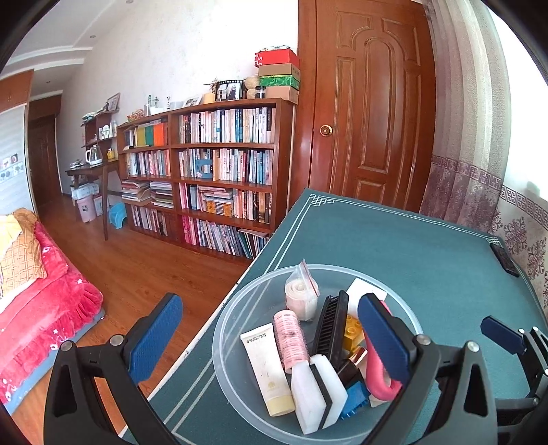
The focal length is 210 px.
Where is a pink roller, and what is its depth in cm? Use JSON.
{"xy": [291, 339], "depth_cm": 18.5}
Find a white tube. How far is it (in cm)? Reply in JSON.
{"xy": [267, 370], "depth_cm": 16.1}
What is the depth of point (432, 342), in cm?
5.7
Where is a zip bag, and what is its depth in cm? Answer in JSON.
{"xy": [301, 294], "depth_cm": 21.7}
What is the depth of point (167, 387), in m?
0.15
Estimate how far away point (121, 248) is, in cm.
155.2
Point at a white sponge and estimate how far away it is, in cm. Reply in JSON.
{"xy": [319, 394], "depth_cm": 10.7}
